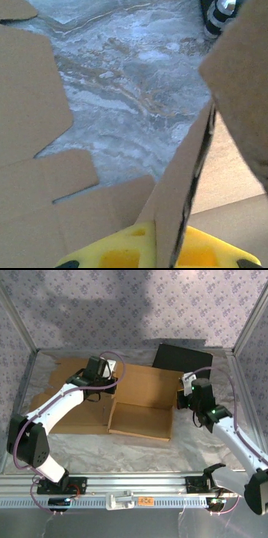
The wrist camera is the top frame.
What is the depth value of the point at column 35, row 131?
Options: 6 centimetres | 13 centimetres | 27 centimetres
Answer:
27 centimetres
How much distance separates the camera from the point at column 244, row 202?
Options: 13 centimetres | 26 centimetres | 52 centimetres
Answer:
26 centimetres
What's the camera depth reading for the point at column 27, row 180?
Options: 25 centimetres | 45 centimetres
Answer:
25 centimetres
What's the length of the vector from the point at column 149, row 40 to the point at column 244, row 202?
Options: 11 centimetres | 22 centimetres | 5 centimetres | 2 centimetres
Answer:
22 centimetres
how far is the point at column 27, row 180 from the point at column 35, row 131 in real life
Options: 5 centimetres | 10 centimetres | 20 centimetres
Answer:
5 centimetres
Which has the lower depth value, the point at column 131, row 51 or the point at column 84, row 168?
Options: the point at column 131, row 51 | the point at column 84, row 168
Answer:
the point at column 84, row 168
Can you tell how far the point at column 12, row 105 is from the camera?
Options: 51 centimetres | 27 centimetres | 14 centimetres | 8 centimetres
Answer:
27 centimetres
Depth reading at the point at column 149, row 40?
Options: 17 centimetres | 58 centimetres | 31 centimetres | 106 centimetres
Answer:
31 centimetres
